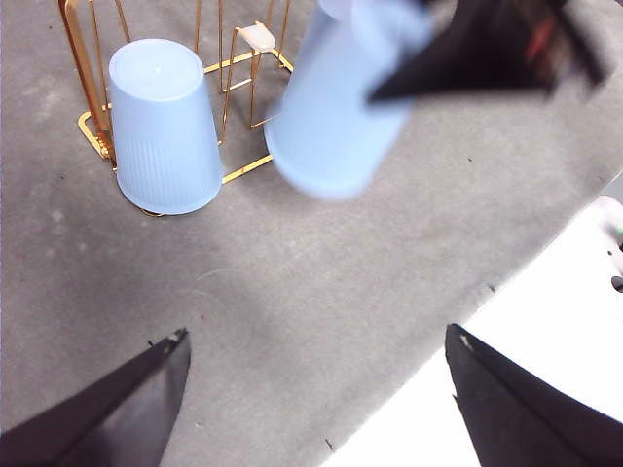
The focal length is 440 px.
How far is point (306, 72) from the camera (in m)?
0.282
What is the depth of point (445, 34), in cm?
20.2
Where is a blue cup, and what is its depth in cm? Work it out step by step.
Position in the image: (169, 169)
Opposite edges: (156, 39), (173, 213)
Size in the image = sqrt((173 - 156)^2 + (213 - 39)^2) = 175 px
Actual size ≈ 12.5 cm
Distance = focal length * actual size / size in the image = 440 * 12.5 / 175 = 31.4 cm
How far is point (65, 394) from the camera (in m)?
0.315
